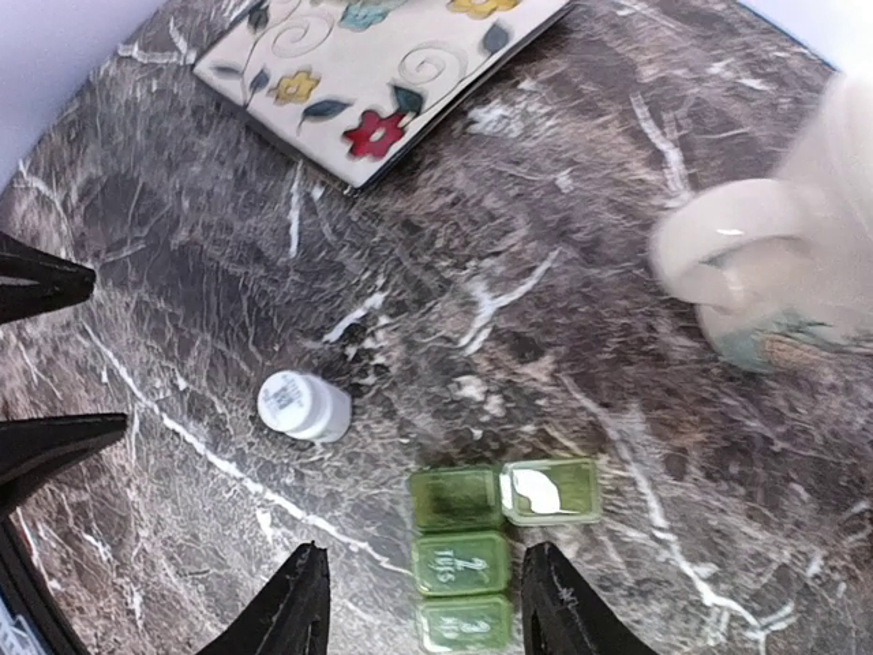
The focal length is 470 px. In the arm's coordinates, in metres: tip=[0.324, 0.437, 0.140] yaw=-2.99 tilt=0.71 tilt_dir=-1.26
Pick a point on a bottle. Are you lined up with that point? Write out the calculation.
Bottle: at (304, 408)
Going straight down, the gripper lands at: (460, 505)
Error right in the image ≈ -0.060 m
Error up in the image ≈ 0.042 m
Image right, in the arm's axes = (cos(yaw), sin(yaw)) = (cos(-2.99), sin(-2.99)) = (-0.989, -0.151)
Image up, in the arm's axes = (-sin(yaw), cos(yaw)) = (0.151, -0.989)
Move = error right × image right + error up × image up = -0.060 × (-0.989, -0.151) + 0.042 × (0.151, -0.989) = (0.066, -0.032) m
Goal = tip + move = (0.324, 0.437) + (0.066, -0.032) = (0.390, 0.405) m
Length of the move = √(0.066² + (-0.032)²) = 0.073 m
Lined up (within 0.02 m)? 0.073 ≥ 0.02, so no
